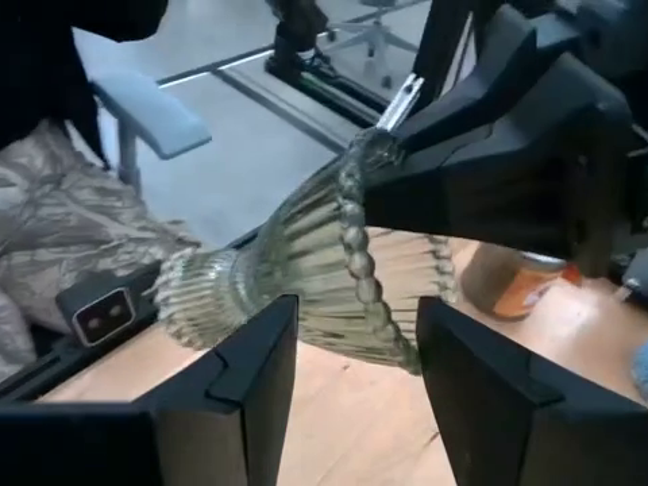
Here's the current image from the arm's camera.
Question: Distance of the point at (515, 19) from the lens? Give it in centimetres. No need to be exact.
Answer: Looks like 14 centimetres.

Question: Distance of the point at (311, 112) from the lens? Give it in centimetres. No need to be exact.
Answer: Looks like 229 centimetres.

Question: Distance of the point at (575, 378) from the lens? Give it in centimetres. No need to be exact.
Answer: Looks like 7 centimetres.

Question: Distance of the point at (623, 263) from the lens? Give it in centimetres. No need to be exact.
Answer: Looks like 47 centimetres.

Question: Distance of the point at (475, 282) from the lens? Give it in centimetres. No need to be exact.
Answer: Looks like 43 centimetres.

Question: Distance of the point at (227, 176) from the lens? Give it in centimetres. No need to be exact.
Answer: Looks like 186 centimetres.

